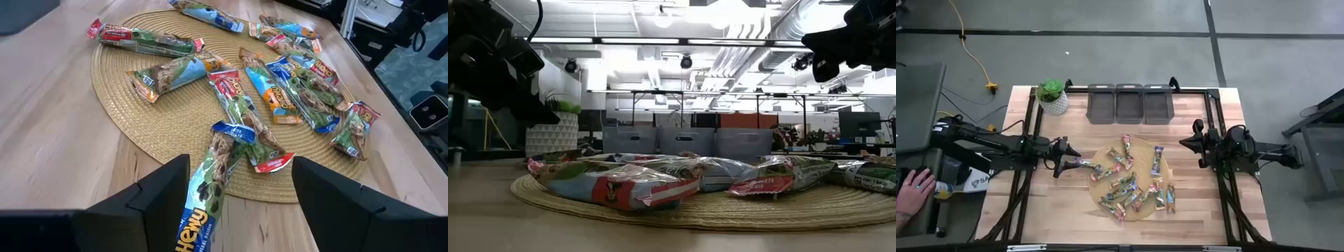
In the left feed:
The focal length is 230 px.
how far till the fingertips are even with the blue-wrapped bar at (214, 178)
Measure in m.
approx. 0.045m
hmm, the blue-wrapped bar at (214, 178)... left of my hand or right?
left
